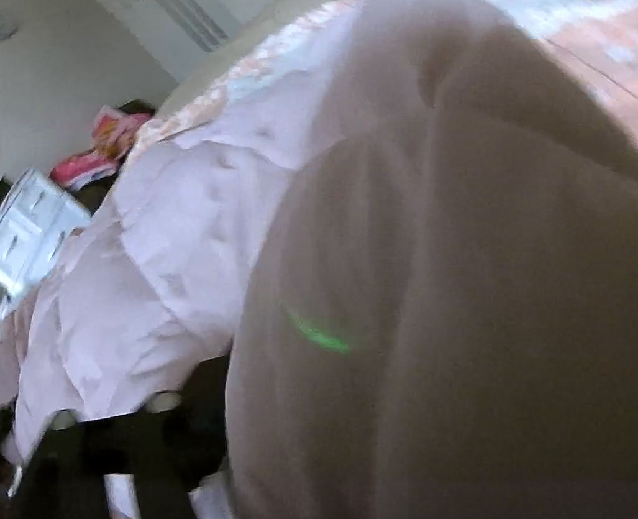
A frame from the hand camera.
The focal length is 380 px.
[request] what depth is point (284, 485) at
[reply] 0.076 m.
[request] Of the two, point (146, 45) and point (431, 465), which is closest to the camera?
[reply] Point (431, 465).
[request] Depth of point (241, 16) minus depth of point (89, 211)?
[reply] 0.660 m.
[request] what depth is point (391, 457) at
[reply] 0.069 m.
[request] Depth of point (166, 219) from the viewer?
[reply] 0.169 m.
